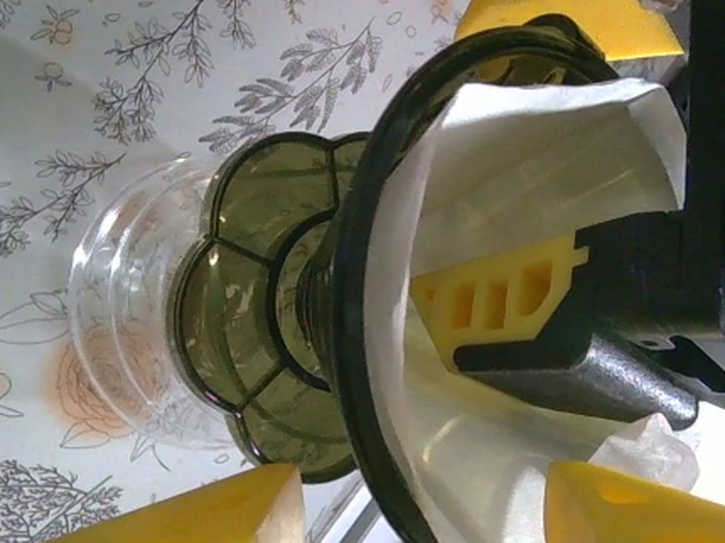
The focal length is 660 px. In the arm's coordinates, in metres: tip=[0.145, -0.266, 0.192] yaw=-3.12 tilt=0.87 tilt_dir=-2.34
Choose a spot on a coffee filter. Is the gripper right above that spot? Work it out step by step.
Coffee filter: at (543, 169)
Where the gripper would land: (426, 492)
Offset right in the picture: about 0.035 m
Offset up in the picture: about 0.053 m
Picture right, in the arm's axes = (cos(yaw), sin(yaw)) = (cos(-3.12), sin(-3.12)) = (-1.000, -0.022)
Picture up, in the arm's axes = (-sin(yaw), cos(yaw)) = (0.022, -1.000)
Move = offset right * picture right + offset up * picture up = 0.035 * (-1.000, -0.022) + 0.053 * (0.022, -1.000) = (-0.034, -0.054) m
Target = tip + move = (0.145, -0.266) + (-0.034, -0.054) = (0.111, -0.320) m
Length of the move = sqrt((-0.034)^2 + (-0.054)^2) = 0.064 m
Lined up (within 0.02 m)? 0.064 >= 0.02, so no
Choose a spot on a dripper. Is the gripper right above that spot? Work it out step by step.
Dripper: at (354, 354)
Where the gripper would land: (426, 492)
Offset right in the picture: about -0.011 m
Offset up in the picture: about 0.019 m
Picture right, in the arm's axes = (cos(yaw), sin(yaw)) = (cos(-3.12), sin(-3.12)) = (-1.000, -0.022)
Picture up, in the arm's axes = (-sin(yaw), cos(yaw)) = (0.022, -1.000)
Move = offset right * picture right + offset up * picture up = -0.011 * (-1.000, -0.022) + 0.019 * (0.022, -1.000) = (0.011, -0.019) m
Target = tip + move = (0.145, -0.266) + (0.011, -0.019) = (0.156, -0.285) m
Length of the move = sqrt(0.011^2 + (-0.019)^2) = 0.022 m
Lined up (within 0.02 m)? 0.022 >= 0.02, so no
